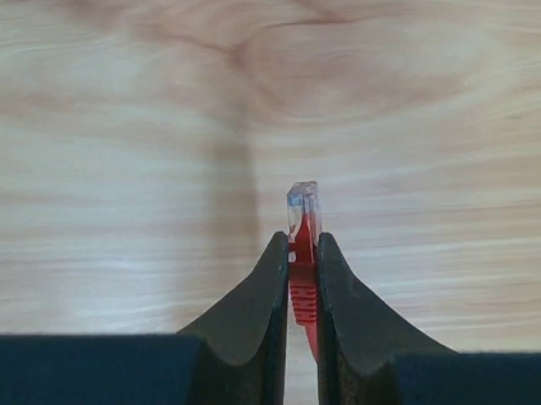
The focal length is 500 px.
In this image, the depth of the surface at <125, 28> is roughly 18.8 cm.
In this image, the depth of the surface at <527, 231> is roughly 21.8 cm.
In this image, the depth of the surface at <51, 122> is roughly 19.0 cm.
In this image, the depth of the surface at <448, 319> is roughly 21.9 cm.
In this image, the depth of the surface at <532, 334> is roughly 22.5 cm.
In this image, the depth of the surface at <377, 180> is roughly 20.7 cm.
